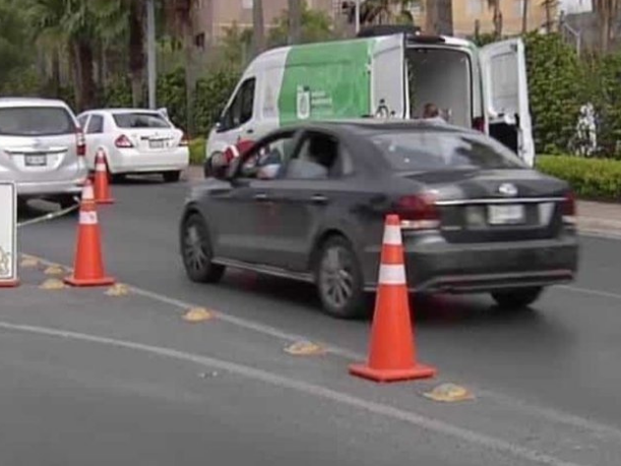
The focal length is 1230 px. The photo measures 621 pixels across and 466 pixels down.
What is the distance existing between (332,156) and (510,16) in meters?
2.90

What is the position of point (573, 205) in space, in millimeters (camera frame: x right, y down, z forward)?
(1807, -192, 8493)

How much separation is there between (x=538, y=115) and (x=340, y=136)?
5.02 metres

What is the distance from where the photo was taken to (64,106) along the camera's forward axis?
16072mm

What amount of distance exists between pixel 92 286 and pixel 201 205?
1.15 meters

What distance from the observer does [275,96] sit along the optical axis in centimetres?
1587

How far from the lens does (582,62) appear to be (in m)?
13.6

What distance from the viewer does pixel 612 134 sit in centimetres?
1254

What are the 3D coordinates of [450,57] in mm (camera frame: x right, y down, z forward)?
(1475, -1843, 13004)

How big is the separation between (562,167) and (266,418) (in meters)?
5.55

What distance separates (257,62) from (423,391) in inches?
409

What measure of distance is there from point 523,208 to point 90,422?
365 centimetres

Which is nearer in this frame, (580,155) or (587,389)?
(587,389)

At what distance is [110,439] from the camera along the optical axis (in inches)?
219

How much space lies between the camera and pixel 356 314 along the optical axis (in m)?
8.68

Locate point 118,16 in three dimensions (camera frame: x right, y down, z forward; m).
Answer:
(-1.58, -1.77, 10.13)

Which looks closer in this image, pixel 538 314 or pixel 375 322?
pixel 375 322

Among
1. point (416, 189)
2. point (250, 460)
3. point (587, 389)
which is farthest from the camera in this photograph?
point (416, 189)

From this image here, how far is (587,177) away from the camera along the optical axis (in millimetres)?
11243

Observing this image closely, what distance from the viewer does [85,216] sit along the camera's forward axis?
1029 cm

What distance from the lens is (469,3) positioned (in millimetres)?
5224

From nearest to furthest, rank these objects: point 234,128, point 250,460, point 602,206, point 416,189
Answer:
point 250,460
point 416,189
point 602,206
point 234,128

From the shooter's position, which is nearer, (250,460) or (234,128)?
(250,460)
